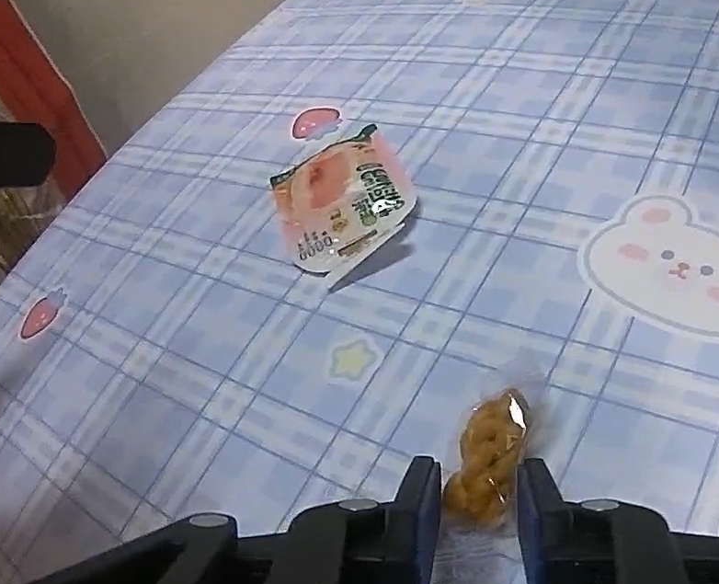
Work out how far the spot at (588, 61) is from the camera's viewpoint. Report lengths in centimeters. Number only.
28.4

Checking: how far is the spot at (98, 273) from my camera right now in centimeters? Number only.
30.5

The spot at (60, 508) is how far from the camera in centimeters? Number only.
22.2

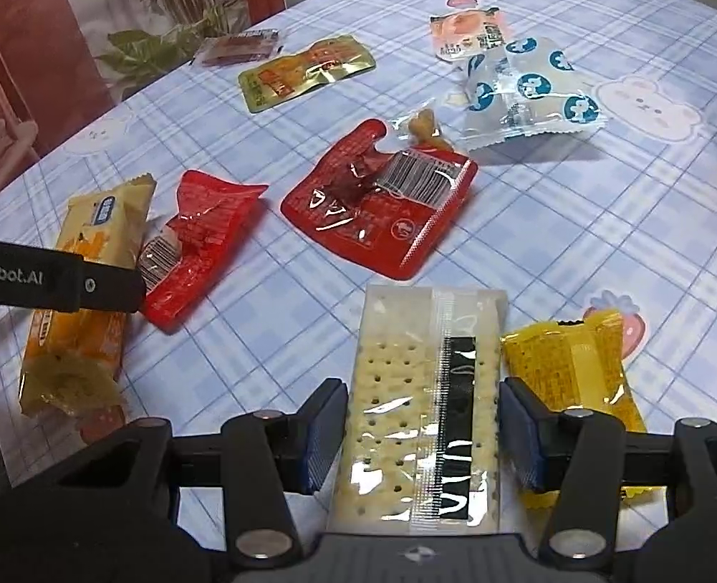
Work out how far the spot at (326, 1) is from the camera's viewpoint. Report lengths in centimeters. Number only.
42.5

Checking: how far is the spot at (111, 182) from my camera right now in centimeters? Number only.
31.7

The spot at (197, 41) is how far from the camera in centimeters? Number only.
72.9

